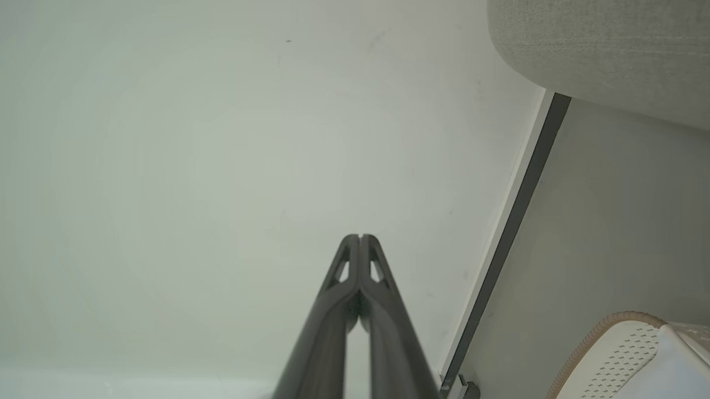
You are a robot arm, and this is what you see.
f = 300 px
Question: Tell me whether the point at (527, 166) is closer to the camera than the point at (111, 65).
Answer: no

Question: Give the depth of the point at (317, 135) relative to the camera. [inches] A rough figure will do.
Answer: 25

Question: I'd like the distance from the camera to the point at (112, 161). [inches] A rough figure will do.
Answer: 25

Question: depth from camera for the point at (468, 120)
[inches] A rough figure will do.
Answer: 25

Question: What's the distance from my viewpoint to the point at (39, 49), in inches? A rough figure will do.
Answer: 21

